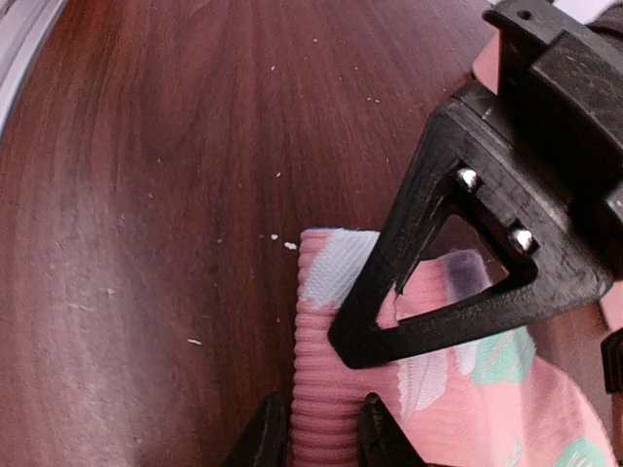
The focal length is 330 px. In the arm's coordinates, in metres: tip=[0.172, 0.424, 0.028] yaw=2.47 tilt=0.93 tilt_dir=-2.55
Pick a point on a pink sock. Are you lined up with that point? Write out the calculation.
Pink sock: at (481, 403)
Where the gripper would land if lowered straight down: (318, 407)
Offset right in the image ≈ 0.079 m
Offset up in the image ≈ -0.009 m
Image right, in the arm's axes = (cos(yaw), sin(yaw)) = (cos(2.47), sin(2.47)) = (-0.783, 0.622)
Image up, in the arm's axes = (-sin(yaw), cos(yaw)) = (-0.622, -0.783)
Move = offset right × image right + offset up × image up = 0.079 × (-0.783, 0.622) + (-0.009) × (-0.622, -0.783) = (-0.056, 0.056) m
Target = tip + move = (0.172, 0.424) + (-0.056, 0.056) = (0.116, 0.480) m
Length of the move = √((-0.056)² + 0.056²) = 0.079 m
Lined up (within 0.02 m)? 0.079 ≥ 0.02, so no
